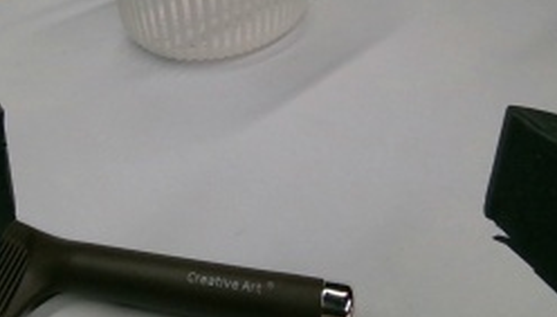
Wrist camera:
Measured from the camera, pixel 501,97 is 10.8 in away.
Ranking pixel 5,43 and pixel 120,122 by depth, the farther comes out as pixel 5,43.
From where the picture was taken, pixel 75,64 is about 11.2 in away.
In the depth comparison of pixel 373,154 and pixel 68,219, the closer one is pixel 68,219.
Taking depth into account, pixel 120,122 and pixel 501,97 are 8.0 in apart.
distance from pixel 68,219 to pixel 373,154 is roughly 5.6 in
